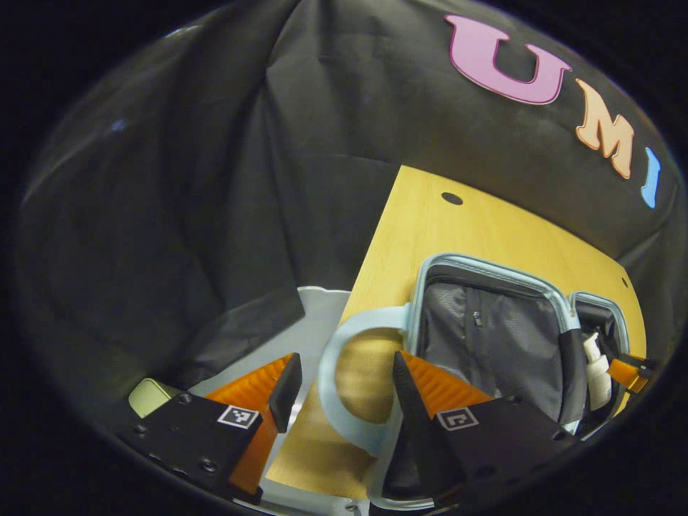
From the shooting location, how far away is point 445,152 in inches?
19.73

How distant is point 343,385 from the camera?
7.16 inches

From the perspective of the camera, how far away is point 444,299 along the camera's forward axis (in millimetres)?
236

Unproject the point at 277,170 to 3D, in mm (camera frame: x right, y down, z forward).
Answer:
(-188, -278, 585)

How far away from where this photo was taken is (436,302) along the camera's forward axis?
0.23 meters

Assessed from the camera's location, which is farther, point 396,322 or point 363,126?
point 363,126

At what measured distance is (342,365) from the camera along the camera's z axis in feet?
0.65

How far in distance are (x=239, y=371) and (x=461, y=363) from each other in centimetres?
87.0

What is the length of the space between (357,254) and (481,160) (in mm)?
575

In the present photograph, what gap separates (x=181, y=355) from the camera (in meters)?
0.55

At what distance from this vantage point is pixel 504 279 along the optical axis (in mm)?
229

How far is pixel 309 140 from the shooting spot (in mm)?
534

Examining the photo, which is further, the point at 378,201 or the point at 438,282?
the point at 378,201

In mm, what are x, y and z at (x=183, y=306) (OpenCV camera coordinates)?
(-453, 150, 515)

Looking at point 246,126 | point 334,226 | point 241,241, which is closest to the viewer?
point 246,126

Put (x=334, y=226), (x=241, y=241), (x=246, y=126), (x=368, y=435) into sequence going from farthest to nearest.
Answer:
(x=334, y=226), (x=241, y=241), (x=246, y=126), (x=368, y=435)

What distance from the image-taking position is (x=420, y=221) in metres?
0.41

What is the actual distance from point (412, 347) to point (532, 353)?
0.543ft

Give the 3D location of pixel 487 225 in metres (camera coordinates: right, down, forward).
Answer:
(0.316, -0.084, 0.431)

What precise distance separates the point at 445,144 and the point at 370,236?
435 mm

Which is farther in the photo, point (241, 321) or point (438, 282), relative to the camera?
point (241, 321)

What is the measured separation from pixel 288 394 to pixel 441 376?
81 mm

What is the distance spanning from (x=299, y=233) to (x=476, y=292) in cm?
64.8
